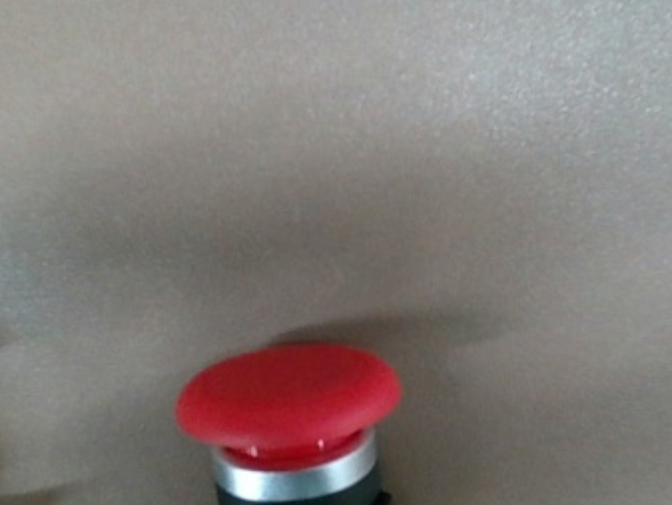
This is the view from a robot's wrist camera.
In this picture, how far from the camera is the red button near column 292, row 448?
~13.1 centimeters.

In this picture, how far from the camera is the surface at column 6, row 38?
~15.3 centimeters.

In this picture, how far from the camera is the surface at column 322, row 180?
~15.0 centimeters.

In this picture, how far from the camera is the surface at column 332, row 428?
~12.9 centimeters.

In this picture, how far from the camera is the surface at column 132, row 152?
~15.3 centimeters.

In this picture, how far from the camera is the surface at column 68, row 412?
~16.3 centimeters.

